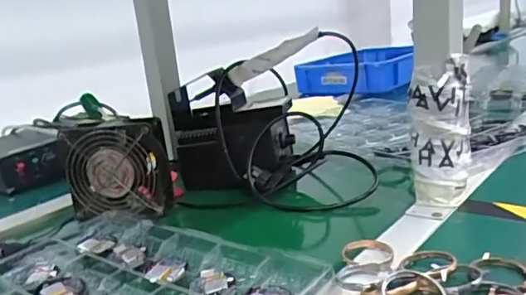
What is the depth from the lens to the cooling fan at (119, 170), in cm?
62.5
